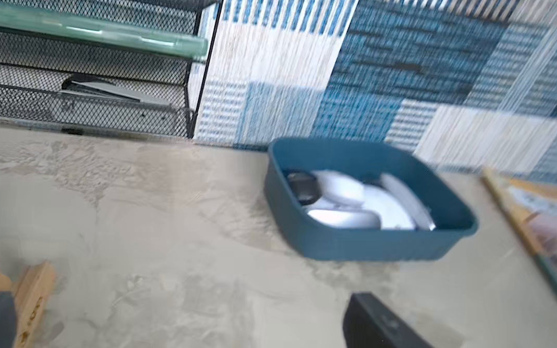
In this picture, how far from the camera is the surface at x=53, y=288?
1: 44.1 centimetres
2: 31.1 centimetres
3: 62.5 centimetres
2
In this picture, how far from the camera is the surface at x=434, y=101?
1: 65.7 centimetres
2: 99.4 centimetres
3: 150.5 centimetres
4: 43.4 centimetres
1
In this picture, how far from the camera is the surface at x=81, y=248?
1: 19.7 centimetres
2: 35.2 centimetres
2
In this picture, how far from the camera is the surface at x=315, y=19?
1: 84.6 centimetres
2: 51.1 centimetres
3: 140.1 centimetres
2
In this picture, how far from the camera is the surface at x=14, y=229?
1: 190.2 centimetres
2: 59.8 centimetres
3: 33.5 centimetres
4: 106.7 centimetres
3
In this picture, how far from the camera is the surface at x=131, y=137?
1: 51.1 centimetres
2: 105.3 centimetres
1
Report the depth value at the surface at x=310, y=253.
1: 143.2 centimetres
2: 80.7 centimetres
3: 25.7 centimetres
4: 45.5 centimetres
4
